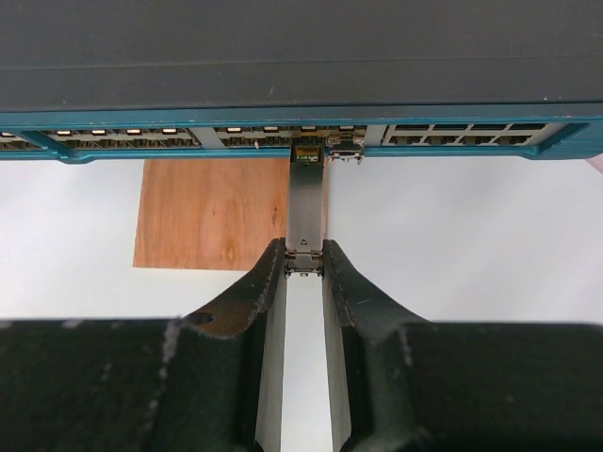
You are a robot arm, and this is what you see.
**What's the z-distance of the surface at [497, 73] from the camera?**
Approx. 11.3 cm.

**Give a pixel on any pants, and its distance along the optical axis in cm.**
Pants not visible.

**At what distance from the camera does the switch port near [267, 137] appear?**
Approx. 13.6 cm.

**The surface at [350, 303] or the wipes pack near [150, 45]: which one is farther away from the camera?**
No wipes pack in this image.

